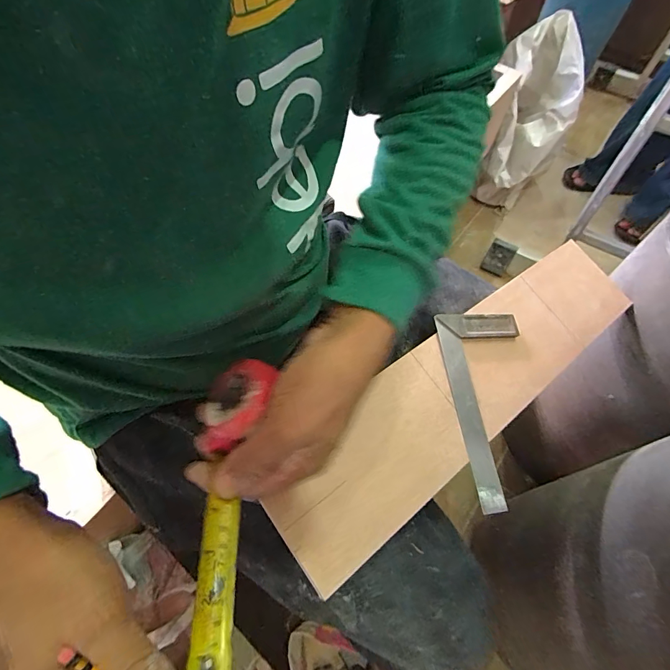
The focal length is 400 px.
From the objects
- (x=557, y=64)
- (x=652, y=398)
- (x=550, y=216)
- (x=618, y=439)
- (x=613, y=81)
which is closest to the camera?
(x=652, y=398)

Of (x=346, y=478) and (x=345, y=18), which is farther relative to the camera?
(x=346, y=478)

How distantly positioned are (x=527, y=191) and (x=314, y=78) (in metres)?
1.34

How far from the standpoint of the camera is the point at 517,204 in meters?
1.37

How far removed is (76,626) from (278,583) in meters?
0.18

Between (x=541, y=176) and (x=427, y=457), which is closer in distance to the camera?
(x=427, y=457)

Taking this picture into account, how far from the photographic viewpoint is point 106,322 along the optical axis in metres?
0.26

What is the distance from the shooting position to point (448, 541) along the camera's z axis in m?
0.37

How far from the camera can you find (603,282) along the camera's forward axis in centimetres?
55.2

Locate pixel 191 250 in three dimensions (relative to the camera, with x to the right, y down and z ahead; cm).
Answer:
(-9.8, -5.8, 27.6)

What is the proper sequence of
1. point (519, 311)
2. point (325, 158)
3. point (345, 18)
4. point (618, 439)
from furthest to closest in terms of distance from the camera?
1. point (618, 439)
2. point (519, 311)
3. point (325, 158)
4. point (345, 18)

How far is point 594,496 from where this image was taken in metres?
0.48

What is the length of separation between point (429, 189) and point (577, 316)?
32.0 centimetres

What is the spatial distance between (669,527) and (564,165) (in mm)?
1374

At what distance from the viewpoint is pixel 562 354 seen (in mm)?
472

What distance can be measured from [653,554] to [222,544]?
0.38 m

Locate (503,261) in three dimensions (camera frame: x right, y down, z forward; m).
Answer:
(0.483, -0.211, 1.157)

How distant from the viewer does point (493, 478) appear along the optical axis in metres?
0.39

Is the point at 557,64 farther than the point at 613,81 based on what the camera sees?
No

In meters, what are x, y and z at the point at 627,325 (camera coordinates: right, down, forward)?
(0.408, -0.013, 0.563)

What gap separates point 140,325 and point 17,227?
0.301 ft

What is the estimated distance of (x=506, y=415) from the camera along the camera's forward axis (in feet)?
1.37

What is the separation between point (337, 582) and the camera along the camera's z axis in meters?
0.32
